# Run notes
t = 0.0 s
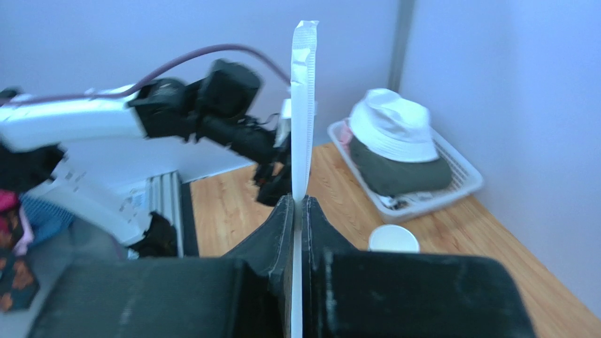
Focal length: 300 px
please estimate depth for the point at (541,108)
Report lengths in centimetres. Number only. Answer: 53.9
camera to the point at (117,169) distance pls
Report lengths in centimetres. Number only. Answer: 87.4
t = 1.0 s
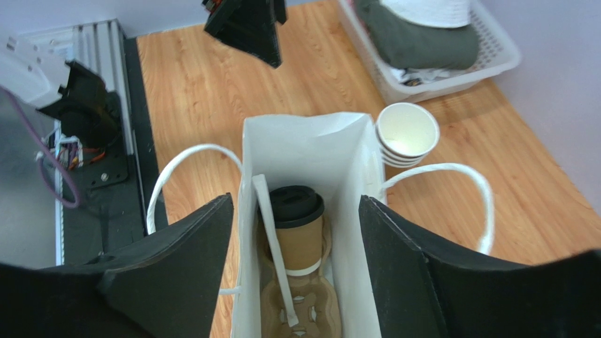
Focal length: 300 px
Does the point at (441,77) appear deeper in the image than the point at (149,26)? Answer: No
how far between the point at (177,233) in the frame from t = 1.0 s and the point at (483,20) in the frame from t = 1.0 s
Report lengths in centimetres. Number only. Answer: 70.1
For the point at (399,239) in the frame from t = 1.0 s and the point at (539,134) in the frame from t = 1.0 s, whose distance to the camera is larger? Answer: point at (539,134) in the frame from t = 1.0 s
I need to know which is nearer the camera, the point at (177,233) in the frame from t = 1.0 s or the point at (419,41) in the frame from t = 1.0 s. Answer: point at (177,233) in the frame from t = 1.0 s
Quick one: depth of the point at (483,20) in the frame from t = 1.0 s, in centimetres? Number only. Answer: 58.2
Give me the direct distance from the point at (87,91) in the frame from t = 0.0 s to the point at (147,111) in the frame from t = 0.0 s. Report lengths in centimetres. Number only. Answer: 42.4
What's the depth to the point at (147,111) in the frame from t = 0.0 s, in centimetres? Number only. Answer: 39.0
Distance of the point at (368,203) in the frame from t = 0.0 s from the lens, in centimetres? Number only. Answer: 79.1
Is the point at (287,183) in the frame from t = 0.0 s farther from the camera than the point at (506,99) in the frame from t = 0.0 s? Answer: No
